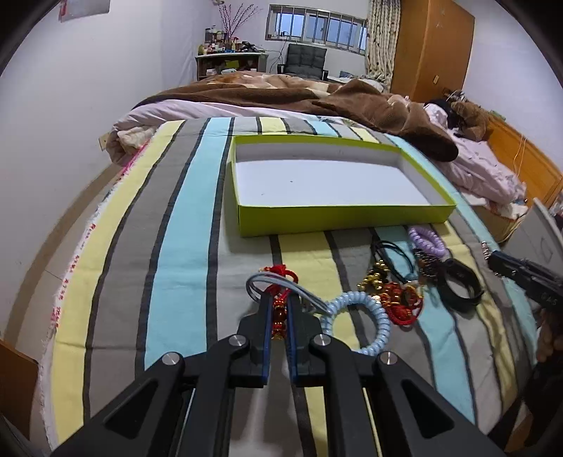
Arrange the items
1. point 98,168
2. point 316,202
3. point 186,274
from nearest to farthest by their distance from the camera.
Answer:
1. point 186,274
2. point 316,202
3. point 98,168

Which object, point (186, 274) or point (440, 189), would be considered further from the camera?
point (440, 189)

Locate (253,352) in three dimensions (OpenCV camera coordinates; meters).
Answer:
(-0.008, 0.039, 0.069)

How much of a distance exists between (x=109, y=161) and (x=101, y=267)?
1.394m

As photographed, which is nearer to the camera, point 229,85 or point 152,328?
point 152,328

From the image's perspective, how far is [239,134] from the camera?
0.332m

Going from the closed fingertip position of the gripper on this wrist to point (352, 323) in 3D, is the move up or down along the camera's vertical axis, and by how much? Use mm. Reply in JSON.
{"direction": "down", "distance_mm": 24}

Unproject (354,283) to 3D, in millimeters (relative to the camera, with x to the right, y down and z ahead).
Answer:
(62, 33, 166)

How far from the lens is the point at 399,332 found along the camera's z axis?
0.447ft

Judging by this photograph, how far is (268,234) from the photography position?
0.188 m

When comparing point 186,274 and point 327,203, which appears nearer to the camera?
point 186,274

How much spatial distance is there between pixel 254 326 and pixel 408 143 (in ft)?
1.791

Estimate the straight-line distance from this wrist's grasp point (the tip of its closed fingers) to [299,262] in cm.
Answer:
5.1

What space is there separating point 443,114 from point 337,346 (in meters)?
1.379

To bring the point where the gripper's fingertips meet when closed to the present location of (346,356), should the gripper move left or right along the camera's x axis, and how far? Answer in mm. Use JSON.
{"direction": "right", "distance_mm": 23}

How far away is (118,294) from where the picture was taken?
0.438 ft

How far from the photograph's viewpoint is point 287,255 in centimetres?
17.8

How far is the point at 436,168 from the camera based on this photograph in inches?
13.53

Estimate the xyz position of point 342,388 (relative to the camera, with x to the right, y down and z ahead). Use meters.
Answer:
(0.018, 0.041, 0.049)

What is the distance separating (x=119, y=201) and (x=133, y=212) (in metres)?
0.037

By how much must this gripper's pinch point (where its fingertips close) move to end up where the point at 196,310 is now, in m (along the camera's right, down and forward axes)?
(-0.056, 0.013, 0.007)

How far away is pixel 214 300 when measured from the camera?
0.145 m

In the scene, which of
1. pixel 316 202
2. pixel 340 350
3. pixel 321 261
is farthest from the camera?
pixel 316 202

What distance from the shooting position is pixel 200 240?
178 millimetres

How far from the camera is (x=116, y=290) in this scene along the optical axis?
135mm

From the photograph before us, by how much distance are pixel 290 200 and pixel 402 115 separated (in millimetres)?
643

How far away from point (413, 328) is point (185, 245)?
201mm
